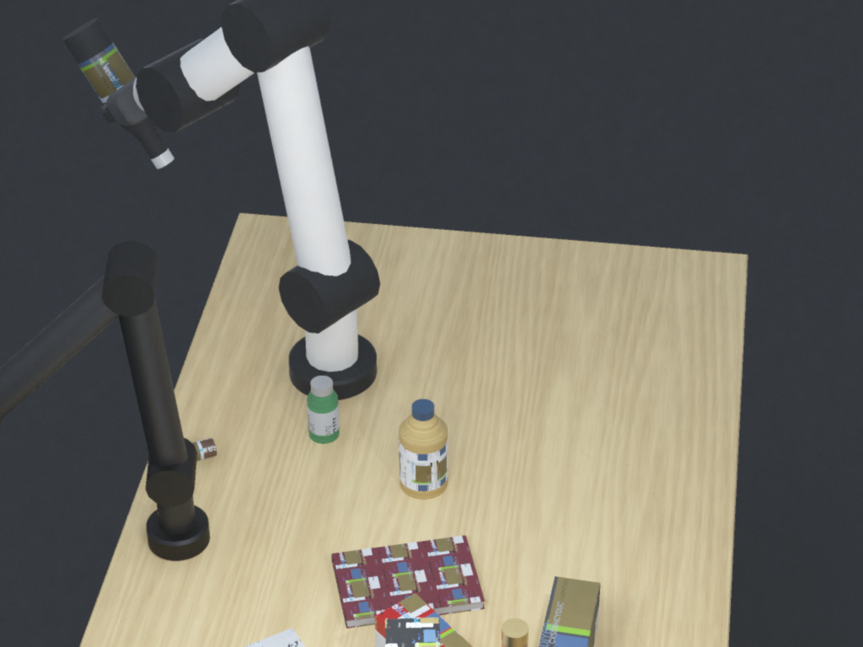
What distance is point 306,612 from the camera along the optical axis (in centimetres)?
270.2

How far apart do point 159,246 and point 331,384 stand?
1.505 meters

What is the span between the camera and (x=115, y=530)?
145.30 inches

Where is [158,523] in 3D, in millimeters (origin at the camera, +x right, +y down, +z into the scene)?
(-355, 260, 2779)

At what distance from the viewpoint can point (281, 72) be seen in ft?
9.074

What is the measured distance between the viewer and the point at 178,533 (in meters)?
2.762

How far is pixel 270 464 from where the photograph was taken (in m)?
2.918

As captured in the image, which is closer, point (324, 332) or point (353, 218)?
point (324, 332)

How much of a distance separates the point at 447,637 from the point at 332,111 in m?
2.325

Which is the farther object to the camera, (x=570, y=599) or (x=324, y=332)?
(x=324, y=332)

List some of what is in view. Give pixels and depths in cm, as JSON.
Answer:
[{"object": "book", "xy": [406, 576], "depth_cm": 273.0}]

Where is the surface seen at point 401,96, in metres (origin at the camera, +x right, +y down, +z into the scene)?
(-0.067, -0.506, 4.768)

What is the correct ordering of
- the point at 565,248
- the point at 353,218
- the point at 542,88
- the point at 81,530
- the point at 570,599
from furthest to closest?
the point at 542,88 → the point at 353,218 → the point at 81,530 → the point at 565,248 → the point at 570,599

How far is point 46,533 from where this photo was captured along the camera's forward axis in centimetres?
368.5

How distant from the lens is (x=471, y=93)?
477.5 centimetres

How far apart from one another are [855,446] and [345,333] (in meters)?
1.255

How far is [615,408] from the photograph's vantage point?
3.007 metres

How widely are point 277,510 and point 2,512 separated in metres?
1.036
